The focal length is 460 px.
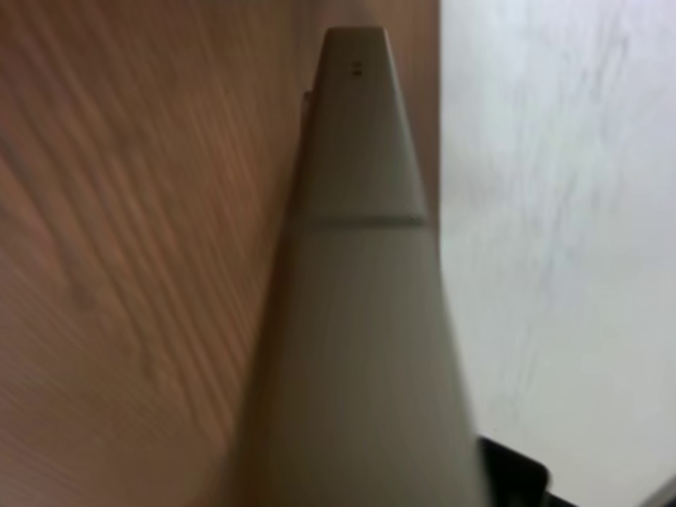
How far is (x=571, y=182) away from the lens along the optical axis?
0.38m

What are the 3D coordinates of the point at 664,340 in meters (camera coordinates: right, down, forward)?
(0.315, 0.084, 0.420)

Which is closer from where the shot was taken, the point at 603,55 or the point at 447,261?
the point at 603,55

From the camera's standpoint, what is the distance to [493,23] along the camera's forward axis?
0.34 meters

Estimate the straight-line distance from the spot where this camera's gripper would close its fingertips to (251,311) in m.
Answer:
0.32

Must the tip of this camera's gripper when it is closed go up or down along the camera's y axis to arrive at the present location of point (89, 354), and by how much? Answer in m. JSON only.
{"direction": "down", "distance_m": 0.032}

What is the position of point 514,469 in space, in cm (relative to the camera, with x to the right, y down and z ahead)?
(8.7, 10.6, 21.8)

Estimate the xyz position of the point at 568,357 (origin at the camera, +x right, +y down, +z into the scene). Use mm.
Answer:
(287, 129, 552)

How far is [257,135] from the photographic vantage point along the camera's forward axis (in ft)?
1.04

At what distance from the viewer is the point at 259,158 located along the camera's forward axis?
1.074 ft

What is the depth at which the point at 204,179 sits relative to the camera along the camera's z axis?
0.30 m

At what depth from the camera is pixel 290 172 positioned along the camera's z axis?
354mm

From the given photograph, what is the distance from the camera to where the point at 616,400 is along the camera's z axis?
0.54m

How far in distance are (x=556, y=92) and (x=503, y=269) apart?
0.24 metres

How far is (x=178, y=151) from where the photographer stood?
0.28 metres

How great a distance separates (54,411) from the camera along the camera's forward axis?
1.016 feet

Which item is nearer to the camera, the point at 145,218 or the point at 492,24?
the point at 145,218

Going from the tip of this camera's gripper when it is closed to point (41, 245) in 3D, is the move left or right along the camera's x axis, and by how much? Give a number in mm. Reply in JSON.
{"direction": "left", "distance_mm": 164}

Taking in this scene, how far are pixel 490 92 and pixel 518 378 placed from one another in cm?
46.2

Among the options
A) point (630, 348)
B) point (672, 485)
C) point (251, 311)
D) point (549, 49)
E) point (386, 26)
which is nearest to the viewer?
point (549, 49)

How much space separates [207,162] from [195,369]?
17.9 centimetres

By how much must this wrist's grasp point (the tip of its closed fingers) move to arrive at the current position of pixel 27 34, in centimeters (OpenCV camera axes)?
(-14.1, -13.0, 11.2)

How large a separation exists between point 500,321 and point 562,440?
0.26 meters

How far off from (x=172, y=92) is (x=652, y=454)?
668 millimetres

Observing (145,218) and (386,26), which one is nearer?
(145,218)

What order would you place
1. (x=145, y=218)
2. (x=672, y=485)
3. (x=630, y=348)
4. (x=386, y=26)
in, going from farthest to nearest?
(x=672, y=485) > (x=630, y=348) > (x=386, y=26) > (x=145, y=218)

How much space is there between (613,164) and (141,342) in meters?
0.38
